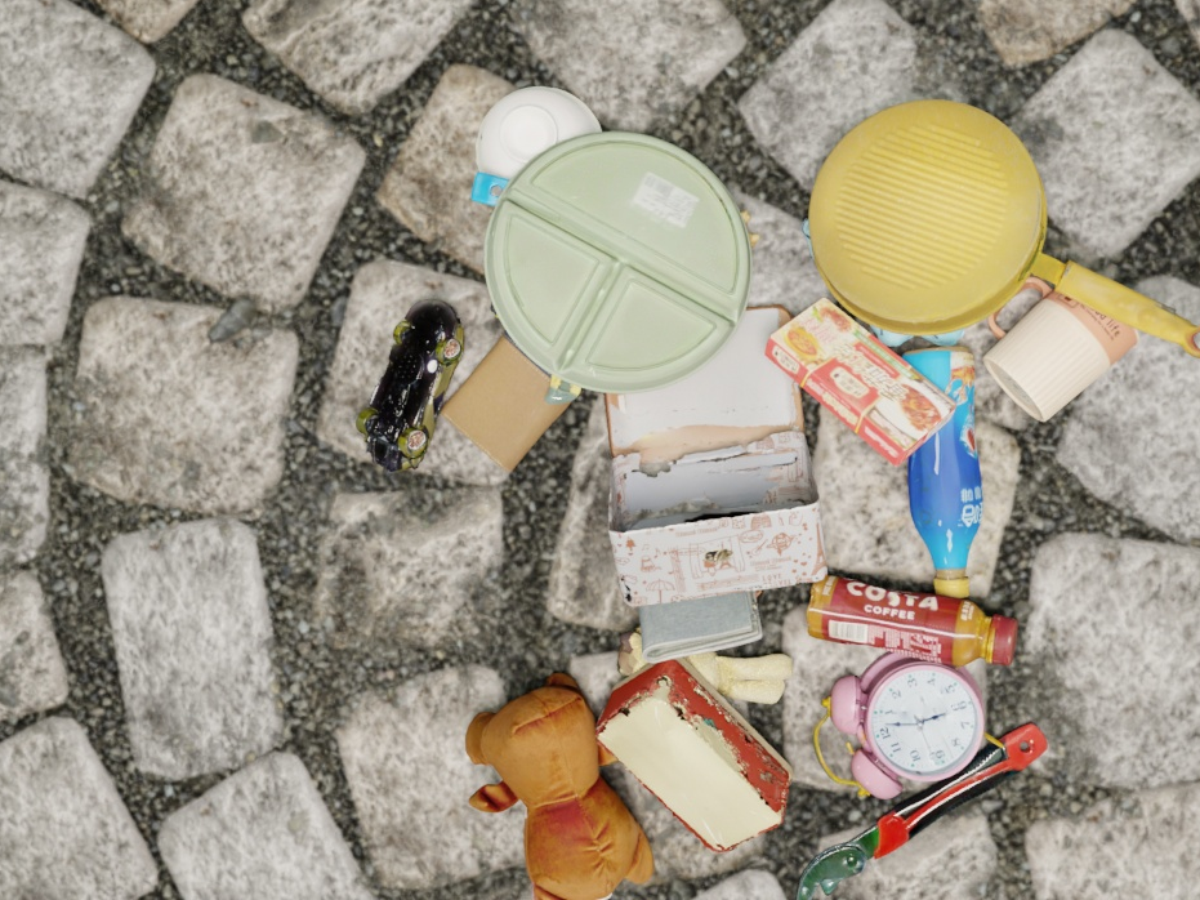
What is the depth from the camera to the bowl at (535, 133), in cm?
104.4
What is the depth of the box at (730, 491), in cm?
102.9
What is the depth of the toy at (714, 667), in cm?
104.9
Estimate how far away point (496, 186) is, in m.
1.011
